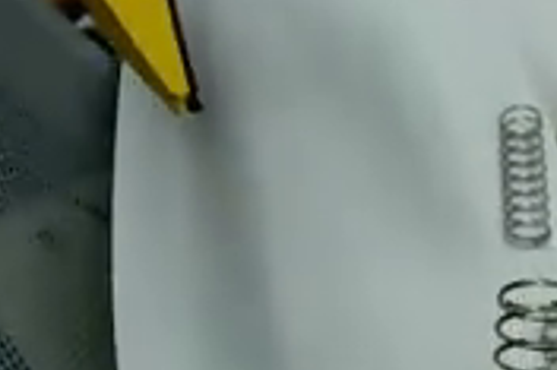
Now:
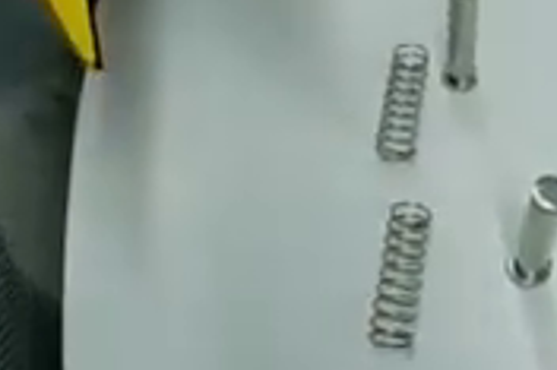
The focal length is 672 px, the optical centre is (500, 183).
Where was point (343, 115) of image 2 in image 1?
[450, 197]
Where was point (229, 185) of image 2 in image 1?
[323, 296]
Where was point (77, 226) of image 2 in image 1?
[133, 363]
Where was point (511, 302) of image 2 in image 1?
out of view
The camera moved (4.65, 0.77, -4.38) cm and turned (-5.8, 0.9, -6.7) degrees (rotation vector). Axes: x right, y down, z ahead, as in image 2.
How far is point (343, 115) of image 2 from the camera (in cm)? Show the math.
Match in image 1: (450, 197)
Lens distortion: small
Corrected for the turn = (450, 197) rotated by (5.8, -0.9, 6.7) degrees = (442, 122)
Parallax in x = 442 - 343 = 99 px
Pixels from centre = 442 - 500 = -58 px
Depth = (focal length * move right - pixels from centre * move ahead) / parallax = (672 * 4.65 - (-58) * (-4.38)) / 99 = (3124.8 - 254.04) / 99 = 2870.76 / 99 = 29.0 cm
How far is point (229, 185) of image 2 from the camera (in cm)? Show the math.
Match in image 1: (323, 296)
Lens distortion: too large to triangulate
Depth by eye ≈ 26.0 cm
